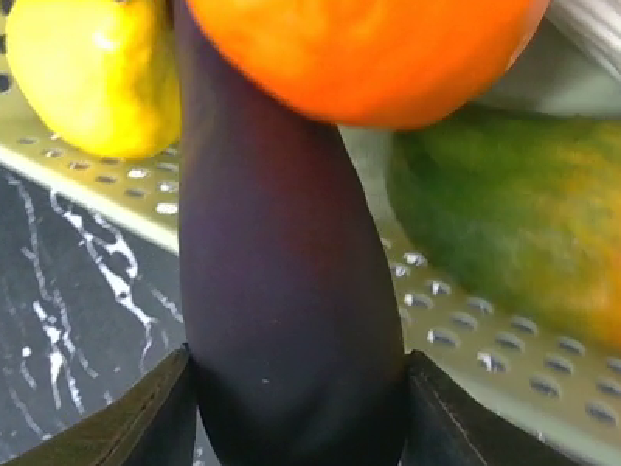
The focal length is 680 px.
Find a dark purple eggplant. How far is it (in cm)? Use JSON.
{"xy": [289, 306], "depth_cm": 12.6}
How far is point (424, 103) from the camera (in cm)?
14.2
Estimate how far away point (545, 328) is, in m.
0.199
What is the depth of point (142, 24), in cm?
20.6
